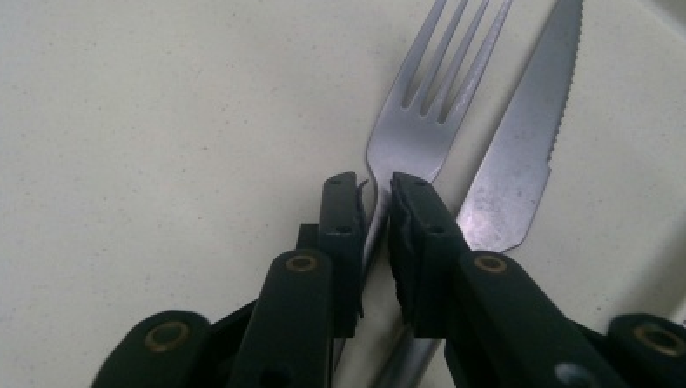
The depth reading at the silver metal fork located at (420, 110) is 10.6 centimeters.
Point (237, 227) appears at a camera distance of 11.0 centimeters.
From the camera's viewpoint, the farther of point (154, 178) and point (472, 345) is point (154, 178).
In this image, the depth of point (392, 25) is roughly 12.1 centimeters.
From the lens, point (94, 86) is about 11.4 centimeters away.
